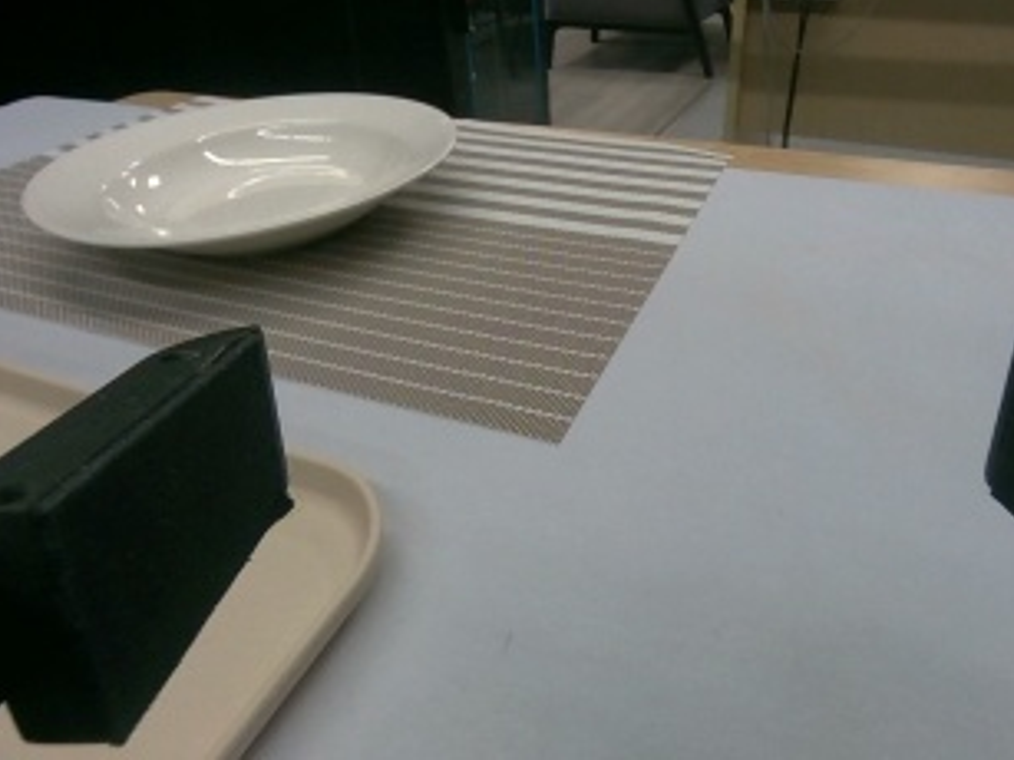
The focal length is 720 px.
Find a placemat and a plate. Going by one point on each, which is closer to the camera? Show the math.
Placemat: pixel (450, 312), depth ~ 31.0 cm
Plate: pixel (242, 176), depth ~ 42.3 cm
Depths: 31.0 < 42.3
Answer: placemat
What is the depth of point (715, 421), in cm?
24.6
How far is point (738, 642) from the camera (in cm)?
17.7
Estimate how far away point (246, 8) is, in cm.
124.4
